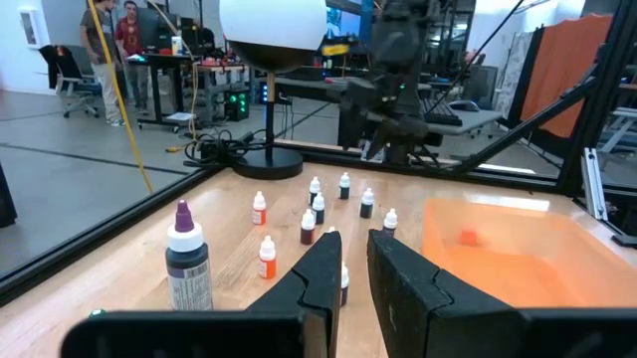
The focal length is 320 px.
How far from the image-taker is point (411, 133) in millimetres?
486

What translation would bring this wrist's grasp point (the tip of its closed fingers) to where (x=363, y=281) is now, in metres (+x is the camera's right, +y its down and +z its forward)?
(0.038, 0.095, 0.260)

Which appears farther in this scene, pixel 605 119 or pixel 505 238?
pixel 605 119

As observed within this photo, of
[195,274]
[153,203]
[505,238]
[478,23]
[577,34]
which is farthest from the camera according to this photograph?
[478,23]

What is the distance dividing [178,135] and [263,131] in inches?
151.76

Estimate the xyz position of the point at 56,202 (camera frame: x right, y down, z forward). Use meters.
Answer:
(-1.926, 0.143, 2.315)

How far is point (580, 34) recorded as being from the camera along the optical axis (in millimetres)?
2871

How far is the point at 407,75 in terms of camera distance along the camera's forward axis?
48.9 cm

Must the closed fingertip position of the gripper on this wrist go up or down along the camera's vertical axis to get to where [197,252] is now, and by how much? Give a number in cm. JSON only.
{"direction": "down", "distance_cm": 3.9}

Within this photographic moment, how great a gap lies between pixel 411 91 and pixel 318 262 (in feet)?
1.567

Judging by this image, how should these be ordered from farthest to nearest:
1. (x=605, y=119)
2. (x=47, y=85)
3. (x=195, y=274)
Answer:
(x=47, y=85), (x=605, y=119), (x=195, y=274)

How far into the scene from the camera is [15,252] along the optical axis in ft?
5.753

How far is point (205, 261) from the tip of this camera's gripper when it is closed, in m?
0.205

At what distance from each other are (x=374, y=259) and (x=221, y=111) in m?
4.909

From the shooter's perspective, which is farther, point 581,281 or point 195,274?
point 581,281

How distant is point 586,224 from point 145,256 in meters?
0.695

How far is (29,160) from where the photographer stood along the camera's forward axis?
3.072m

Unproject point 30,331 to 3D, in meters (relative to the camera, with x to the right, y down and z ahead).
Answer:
(-0.252, 0.129, 0.276)

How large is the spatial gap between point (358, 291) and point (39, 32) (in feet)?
20.066

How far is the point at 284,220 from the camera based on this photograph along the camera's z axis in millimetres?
497

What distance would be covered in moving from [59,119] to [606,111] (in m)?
5.904

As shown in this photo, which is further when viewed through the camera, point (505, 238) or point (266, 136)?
point (266, 136)

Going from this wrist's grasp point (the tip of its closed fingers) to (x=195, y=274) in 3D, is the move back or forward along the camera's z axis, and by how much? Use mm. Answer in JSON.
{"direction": "forward", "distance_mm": 158}

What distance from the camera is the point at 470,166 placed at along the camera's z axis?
2.362 feet

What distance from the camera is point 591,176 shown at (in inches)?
24.41

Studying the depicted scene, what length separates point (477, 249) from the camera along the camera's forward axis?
450 mm

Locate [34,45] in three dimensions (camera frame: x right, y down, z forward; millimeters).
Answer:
(-4074, -1953, 4534)
